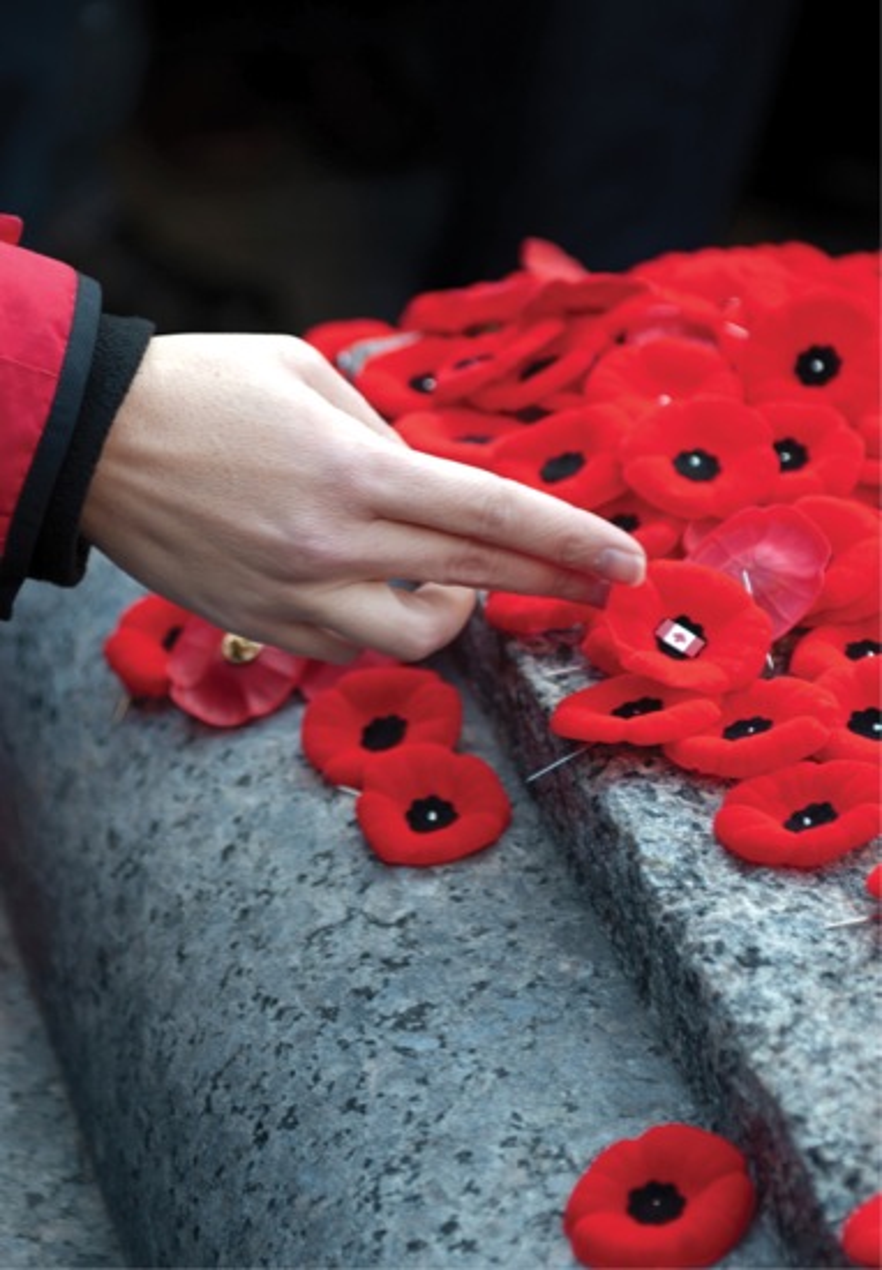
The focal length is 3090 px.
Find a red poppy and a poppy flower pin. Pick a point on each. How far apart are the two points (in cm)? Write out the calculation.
Red poppy: at (760, 730), depth ≈ 84.9 cm
Poppy flower pin: at (689, 629), depth ≈ 87.5 cm
Gap in the image plane ≈ 3.3 cm
Depth gap = 87.5 − 84.9 = 2.6 cm
Straight-line distance = √(gap in the image plane² + depth gap²) = √(3.3² + 2.6²) = 4.2 cm
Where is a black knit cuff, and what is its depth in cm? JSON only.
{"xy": [88, 449], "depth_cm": 82.9}
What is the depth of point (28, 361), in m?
0.82
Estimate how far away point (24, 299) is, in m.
0.83
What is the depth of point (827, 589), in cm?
89.6
